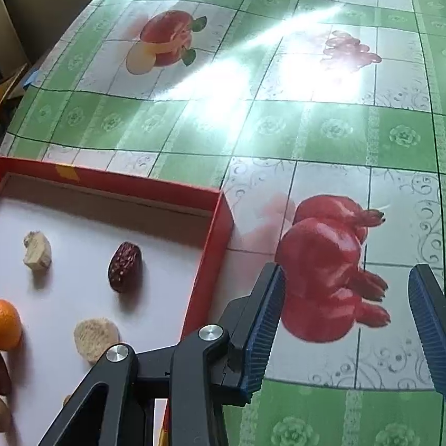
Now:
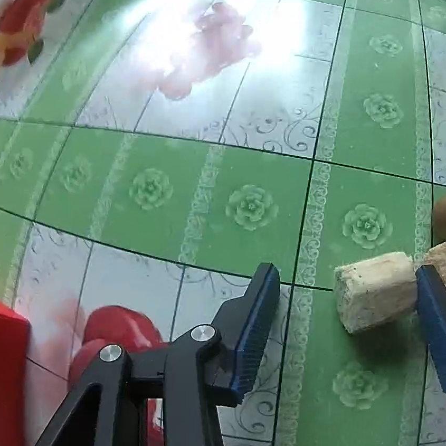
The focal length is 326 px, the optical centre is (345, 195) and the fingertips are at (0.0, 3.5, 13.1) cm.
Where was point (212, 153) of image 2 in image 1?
[372, 110]
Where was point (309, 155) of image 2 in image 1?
[429, 111]
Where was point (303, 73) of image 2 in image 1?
[410, 70]
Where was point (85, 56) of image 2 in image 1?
[243, 60]
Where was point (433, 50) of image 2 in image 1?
out of view
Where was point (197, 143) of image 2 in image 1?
[360, 105]
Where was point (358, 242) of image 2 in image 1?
out of view
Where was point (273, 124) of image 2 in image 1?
[403, 96]
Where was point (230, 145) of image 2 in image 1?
[381, 106]
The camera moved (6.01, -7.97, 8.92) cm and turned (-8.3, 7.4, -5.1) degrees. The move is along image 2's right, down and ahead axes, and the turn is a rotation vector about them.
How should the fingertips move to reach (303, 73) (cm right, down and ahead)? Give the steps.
Match in image 1: (410, 70)
Lens distortion: too large to triangulate
Depth by eye: about 17.7 cm
Right of the camera: about -2.4 cm
Down from the camera: about -7.0 cm
From the fingertips = (right, down, depth) - fingertips = (-2.4, -7.0, 17.7) - (0.0, 3.5, 13.1) = (-2.4, -10.5, 4.6) cm
Between the fingers? no
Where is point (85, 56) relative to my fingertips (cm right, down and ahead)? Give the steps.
Match in image 1: (243, 60)
Lens distortion: too large to triangulate
Depth by eye: about 15.3 cm
Right of the camera: about -17.6 cm
Down from the camera: about -9.4 cm
From the fingertips = (right, down, depth) - fingertips = (-17.6, -9.4, 15.3) - (0.0, 3.5, 13.1) = (-17.6, -12.9, 2.2) cm
Between the fingers? no
